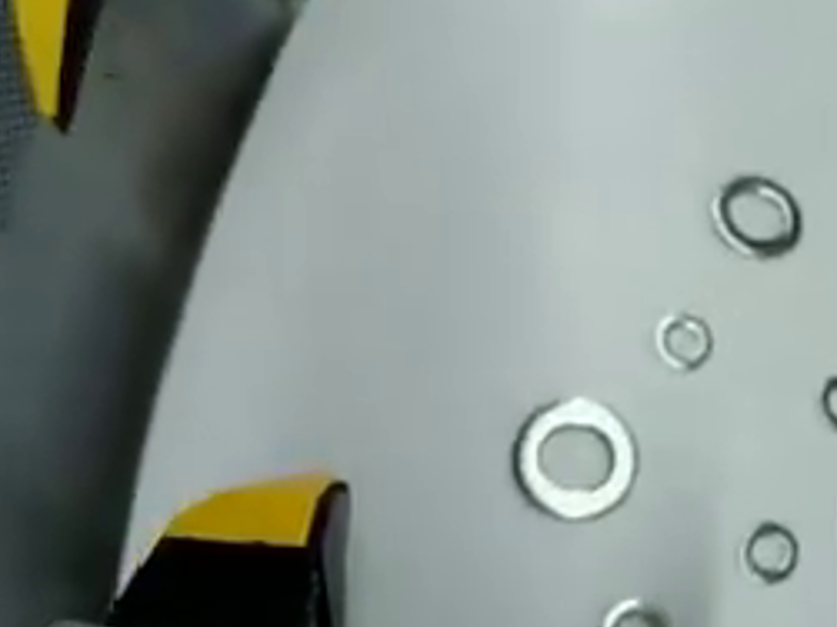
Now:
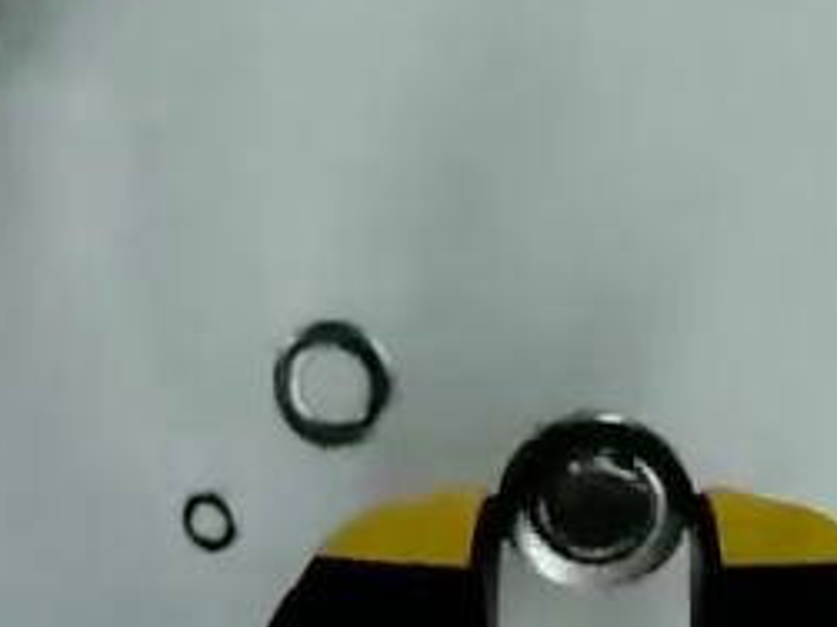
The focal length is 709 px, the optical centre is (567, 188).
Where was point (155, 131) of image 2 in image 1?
[539, 84]
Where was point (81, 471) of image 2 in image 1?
[522, 347]
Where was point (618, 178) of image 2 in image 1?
out of view
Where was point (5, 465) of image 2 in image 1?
[401, 372]
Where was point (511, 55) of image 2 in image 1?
[780, 42]
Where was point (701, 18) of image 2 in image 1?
out of view
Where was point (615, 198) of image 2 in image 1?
out of view
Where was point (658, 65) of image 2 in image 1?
out of view
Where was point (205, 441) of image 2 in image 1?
[660, 286]
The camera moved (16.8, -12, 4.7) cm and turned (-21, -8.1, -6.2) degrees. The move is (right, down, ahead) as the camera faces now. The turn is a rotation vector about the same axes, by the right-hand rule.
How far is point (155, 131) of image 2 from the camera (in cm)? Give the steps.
Same point in image 1: (539, 84)
Lens distortion: too large to triangulate
Depth ~ 19.9 cm
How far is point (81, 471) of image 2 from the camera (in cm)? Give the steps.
Same point in image 1: (522, 347)
Lens distortion: too large to triangulate
Depth ~ 17.1 cm
